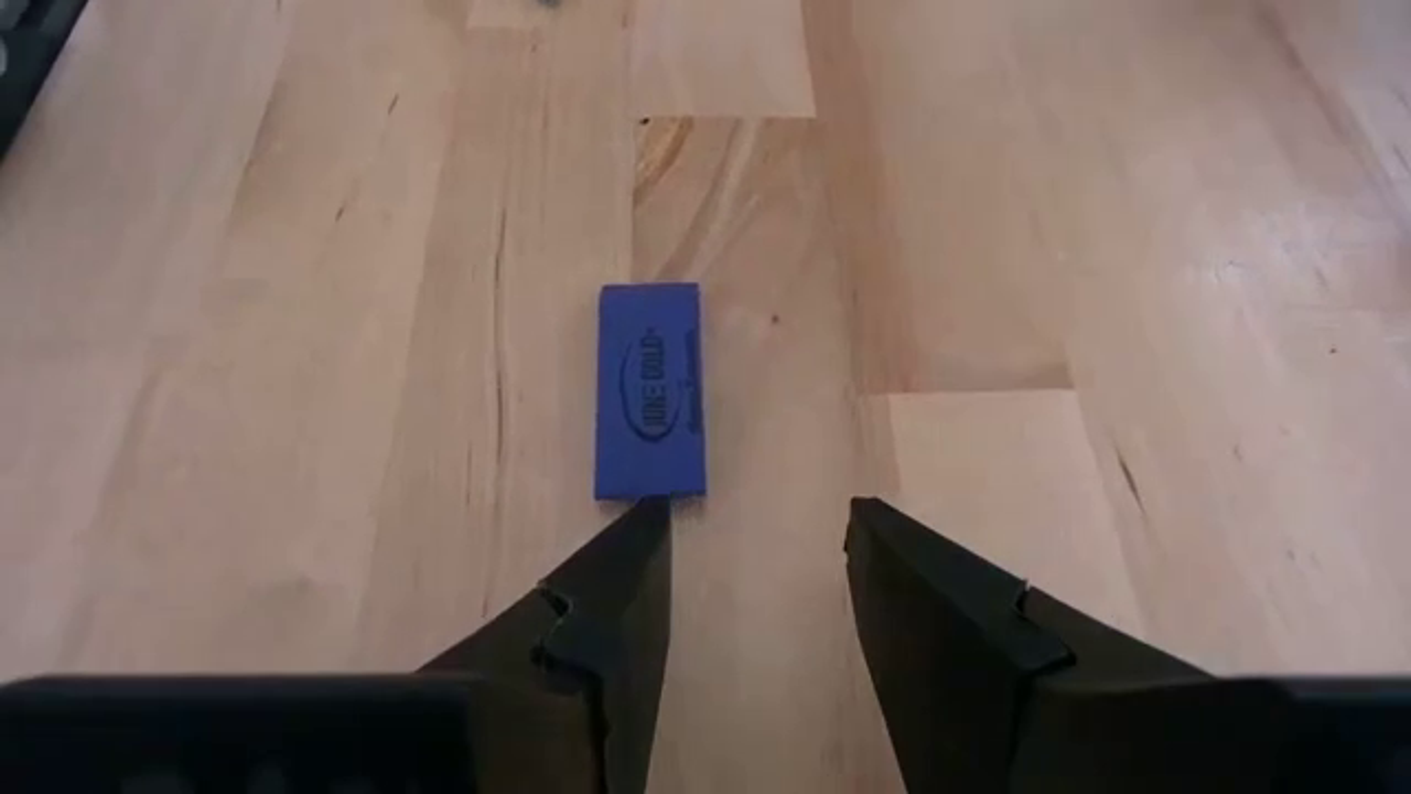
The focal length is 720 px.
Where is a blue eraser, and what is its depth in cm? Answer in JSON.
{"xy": [649, 312], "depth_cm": 14.6}
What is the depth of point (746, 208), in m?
0.168
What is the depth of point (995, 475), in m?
0.140
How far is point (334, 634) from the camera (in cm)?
12.4
